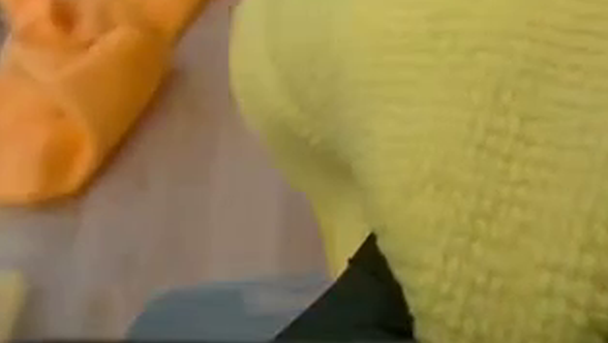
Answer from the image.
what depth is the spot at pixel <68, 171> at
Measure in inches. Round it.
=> 17 in
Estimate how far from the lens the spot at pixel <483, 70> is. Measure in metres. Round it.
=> 0.07 m
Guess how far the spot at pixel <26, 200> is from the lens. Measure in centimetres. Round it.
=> 45 cm
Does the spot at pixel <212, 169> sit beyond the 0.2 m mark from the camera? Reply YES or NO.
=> YES
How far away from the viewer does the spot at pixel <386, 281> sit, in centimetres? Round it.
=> 7 cm
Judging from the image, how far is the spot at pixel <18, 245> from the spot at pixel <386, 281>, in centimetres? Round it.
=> 42 cm
